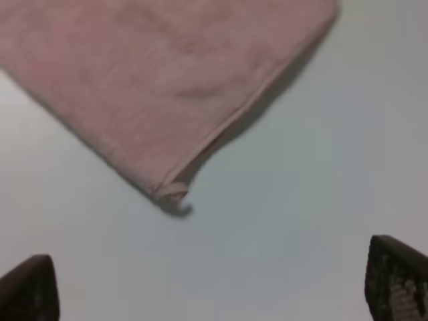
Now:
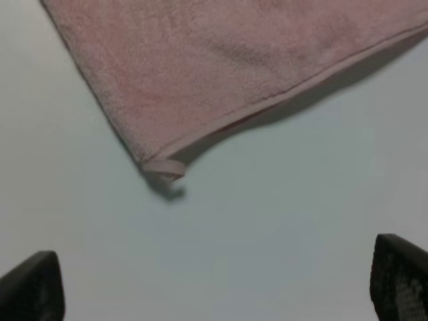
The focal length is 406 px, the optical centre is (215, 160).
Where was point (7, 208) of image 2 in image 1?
[64, 263]
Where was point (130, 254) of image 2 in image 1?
[168, 267]
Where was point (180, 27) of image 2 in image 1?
[147, 89]
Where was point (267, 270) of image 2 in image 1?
[276, 245]
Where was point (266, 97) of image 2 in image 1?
[227, 116]
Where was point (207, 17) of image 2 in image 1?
[164, 75]
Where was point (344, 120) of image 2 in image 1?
[290, 115]
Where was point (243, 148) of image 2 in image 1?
[224, 160]
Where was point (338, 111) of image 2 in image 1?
[283, 110]
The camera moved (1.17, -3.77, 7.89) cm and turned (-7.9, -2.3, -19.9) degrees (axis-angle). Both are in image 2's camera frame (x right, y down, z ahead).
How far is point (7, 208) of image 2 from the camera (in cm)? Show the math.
Match in image 1: (64, 263)
Lens distortion: small
Corrected for the turn = (64, 263) rotated by (7.9, 2.3, 19.9) degrees = (69, 153)
Disparity in x = 69 - 7 = 62 px
Pixels from centre = 69 - 215 = -146 px
Depth = (focal length * move right - pixels from centre * move ahead) / disparity = (406 * 1.17 - (-146) * 7.89) / 62 = (475.02 - (-1151.94)) / 62 = 1626.96 / 62 = 26.2 cm
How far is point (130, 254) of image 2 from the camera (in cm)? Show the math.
Match in image 1: (168, 267)
Lens distortion: small
Corrected for the turn = (168, 267) rotated by (7.9, 2.3, 19.9) degrees = (162, 191)
Disparity in y = 191 - 254 = -63 px
Pixels from centre = 191 - 160 = 31 px
Depth = (focal length * move down - pixels from centre * move ahead) / disparity = (406 * (-3.77) - 31 * 7.89) / (-63) = (-1530.62 - 244.59) / (-63) = -1775.21 / (-63) = 28.2 cm
